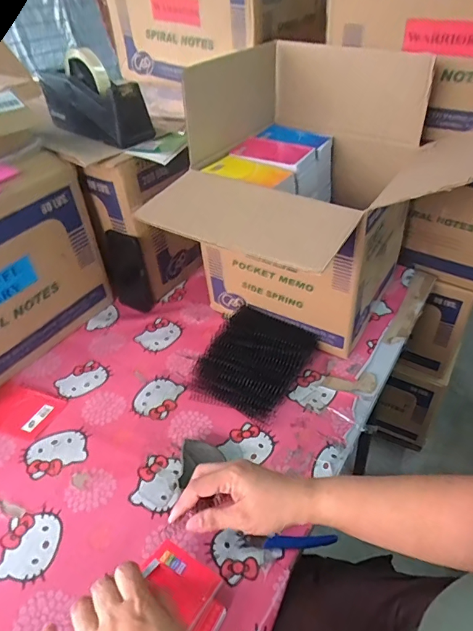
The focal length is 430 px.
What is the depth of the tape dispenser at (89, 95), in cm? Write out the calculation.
Edge pixels: (80, 47), (119, 149)
Physical span ≈ 18.6 cm
Apparent span = √((119 − 80)² + (149 − 47)²) = 109 px
Distance from the camera = focal length × physical span ÷ apparent span = 430 × 18.6 ÷ 109 = 73.4 cm
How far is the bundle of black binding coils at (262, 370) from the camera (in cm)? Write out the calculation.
Edge pixels: (279, 319), (226, 404)
Physical span ≈ 17.6 cm
Apparent span = √((279 − 226)² + (404 − 319)²) = 100 px
Distance from the camera = focal length × physical span ÷ apparent span = 430 × 17.6 ÷ 100 = 75.7 cm
